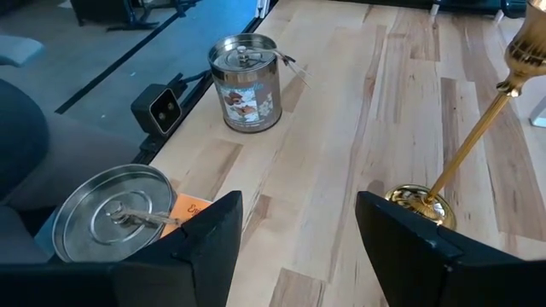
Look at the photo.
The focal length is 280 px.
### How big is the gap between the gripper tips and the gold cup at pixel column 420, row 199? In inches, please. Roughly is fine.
8 in

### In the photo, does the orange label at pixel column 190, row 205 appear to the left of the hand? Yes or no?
yes

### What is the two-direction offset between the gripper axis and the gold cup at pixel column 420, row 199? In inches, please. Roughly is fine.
right 5 in, then down 3 in

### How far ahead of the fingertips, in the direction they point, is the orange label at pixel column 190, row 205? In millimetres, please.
60 mm

